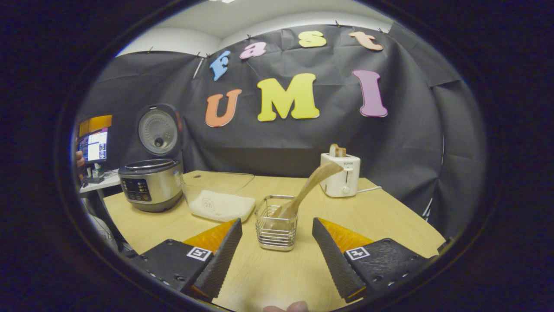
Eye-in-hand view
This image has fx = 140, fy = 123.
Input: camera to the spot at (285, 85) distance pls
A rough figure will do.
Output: roughly 69cm
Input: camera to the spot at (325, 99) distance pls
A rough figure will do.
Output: roughly 61cm
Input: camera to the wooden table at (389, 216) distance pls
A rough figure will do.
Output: roughly 30cm
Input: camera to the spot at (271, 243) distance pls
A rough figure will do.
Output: roughly 24cm
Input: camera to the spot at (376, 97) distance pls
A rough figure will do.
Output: roughly 48cm
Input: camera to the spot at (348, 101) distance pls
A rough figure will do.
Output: roughly 56cm
